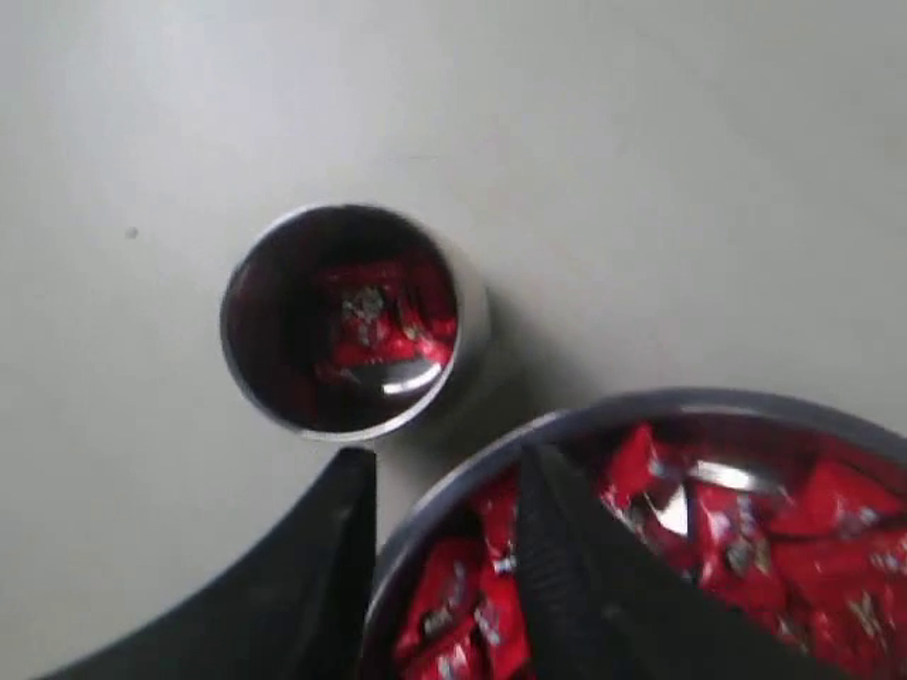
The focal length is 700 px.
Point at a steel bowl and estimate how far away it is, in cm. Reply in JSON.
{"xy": [275, 326], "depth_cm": 20.6}
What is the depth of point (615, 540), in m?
0.086
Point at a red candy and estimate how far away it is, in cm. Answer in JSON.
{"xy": [445, 598], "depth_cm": 22.7}
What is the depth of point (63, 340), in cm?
27.7
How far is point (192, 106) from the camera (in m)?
0.275
